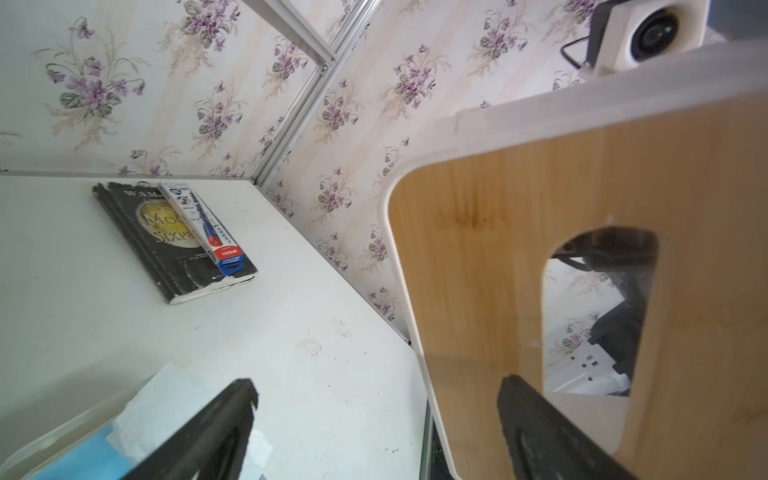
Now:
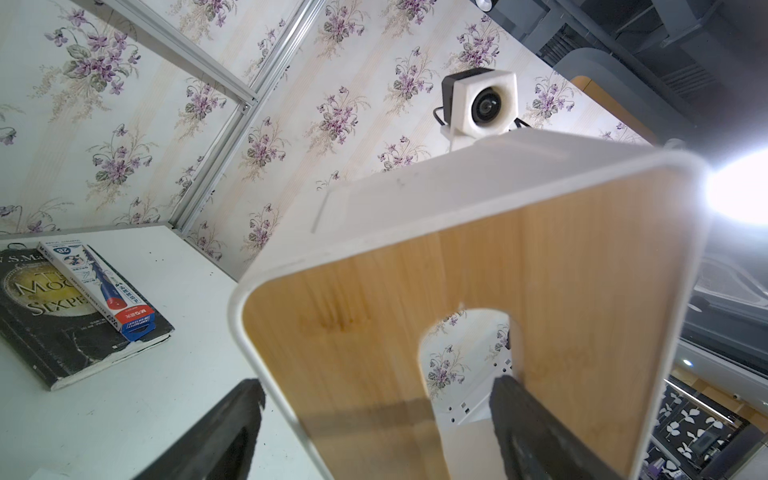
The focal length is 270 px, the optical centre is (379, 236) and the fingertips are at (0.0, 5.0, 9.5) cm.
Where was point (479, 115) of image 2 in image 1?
[641, 47]
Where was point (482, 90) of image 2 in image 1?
[653, 12]
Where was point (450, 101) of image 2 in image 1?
[601, 32]
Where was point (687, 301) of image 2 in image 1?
out of view
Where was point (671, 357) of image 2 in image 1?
out of view
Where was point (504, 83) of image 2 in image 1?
[688, 1]
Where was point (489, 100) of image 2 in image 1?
[659, 26]
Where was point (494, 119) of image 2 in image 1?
[663, 50]
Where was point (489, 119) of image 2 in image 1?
[656, 51]
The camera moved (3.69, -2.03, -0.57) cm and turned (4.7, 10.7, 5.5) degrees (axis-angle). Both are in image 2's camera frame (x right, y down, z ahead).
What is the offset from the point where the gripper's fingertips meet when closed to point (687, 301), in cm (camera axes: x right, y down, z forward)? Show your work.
Match in image 1: out of view, so can't triangulate
Estimated depth ≈ 8.1 cm
Right of the camera ≈ 9.3 cm
Down from the camera ≈ 1.8 cm
Offset = (right, down, depth) − fingertips = (9.3, 1.8, 8.1) − (0.0, 5.0, 9.5) = (9.3, -3.2, -1.4) cm
Would the fingertips close on that exact spot? no
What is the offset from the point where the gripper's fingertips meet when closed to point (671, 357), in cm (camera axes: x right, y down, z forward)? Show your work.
Match in image 1: out of view, so can't triangulate
Estimated depth ≈ 8.9 cm
Right of the camera ≈ 9.7 cm
Down from the camera ≈ 3.7 cm
Offset = (right, down, depth) − fingertips = (9.7, 3.7, 8.9) − (0.0, 5.0, 9.5) = (9.7, -1.3, -0.6) cm
Would the fingertips close on that exact spot? no
